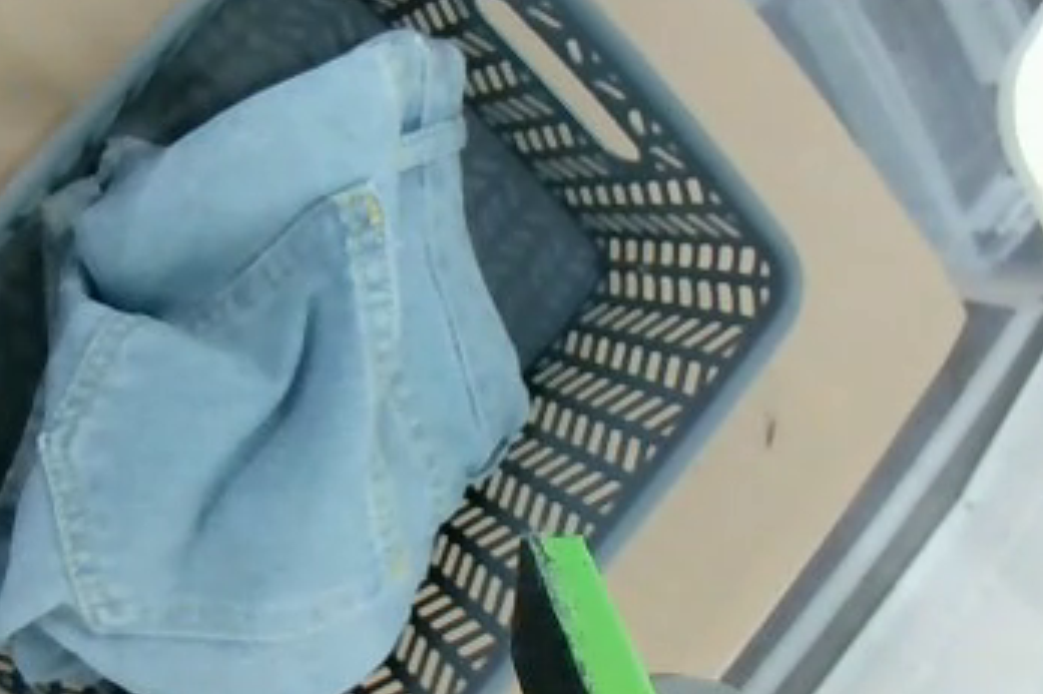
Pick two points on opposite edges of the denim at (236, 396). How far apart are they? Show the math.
Physical size ≈ 26.6 cm
Edge pixels: (57, 681), (456, 49)
Apparent size = √((456 - 57)² + (681 - 49)²) = 747 px
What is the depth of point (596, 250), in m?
0.471
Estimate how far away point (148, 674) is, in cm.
31.3
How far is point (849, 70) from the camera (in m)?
1.432
